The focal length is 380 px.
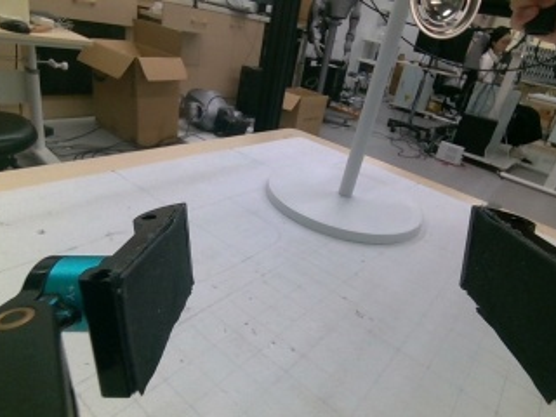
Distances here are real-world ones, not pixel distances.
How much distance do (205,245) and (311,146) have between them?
0.41 metres

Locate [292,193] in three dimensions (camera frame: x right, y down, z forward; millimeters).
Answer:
(19, -19, 473)

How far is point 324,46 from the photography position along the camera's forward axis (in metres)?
3.32

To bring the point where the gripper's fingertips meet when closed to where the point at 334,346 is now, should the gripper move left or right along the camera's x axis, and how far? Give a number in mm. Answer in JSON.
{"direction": "right", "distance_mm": 27}

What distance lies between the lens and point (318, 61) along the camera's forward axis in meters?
3.49

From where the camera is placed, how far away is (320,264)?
14.26 inches

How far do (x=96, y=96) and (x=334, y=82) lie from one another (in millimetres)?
2203

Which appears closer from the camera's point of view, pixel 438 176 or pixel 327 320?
pixel 327 320

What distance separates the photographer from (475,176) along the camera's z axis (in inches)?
111.38

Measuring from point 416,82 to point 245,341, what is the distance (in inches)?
157.36

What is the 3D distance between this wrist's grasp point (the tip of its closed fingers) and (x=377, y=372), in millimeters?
187

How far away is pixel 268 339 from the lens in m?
0.27

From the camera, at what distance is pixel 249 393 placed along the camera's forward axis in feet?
0.74

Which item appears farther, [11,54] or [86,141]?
[86,141]

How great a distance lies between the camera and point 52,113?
2234mm

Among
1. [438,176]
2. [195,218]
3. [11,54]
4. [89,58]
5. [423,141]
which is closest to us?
[195,218]

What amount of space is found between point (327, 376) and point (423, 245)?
0.24 metres

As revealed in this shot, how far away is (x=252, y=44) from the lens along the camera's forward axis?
3.16 metres

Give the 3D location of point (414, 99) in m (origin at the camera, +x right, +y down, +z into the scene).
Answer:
(1.399, -1.112, 3.795)

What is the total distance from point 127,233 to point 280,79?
121.2cm

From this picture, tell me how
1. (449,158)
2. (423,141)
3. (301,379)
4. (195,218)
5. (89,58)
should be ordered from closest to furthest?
1. (301,379)
2. (195,218)
3. (89,58)
4. (449,158)
5. (423,141)

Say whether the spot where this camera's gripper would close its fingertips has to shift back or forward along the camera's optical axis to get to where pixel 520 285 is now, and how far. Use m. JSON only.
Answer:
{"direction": "back", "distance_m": 0.036}

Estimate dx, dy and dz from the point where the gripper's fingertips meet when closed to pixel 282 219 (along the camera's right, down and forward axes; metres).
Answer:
(-0.009, 0.007, 0.319)

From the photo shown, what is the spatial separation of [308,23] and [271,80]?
2.23 m

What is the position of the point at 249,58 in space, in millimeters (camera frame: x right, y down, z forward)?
(-241, -1280, 3197)

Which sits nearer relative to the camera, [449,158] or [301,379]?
[301,379]

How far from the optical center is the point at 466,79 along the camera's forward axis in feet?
11.59
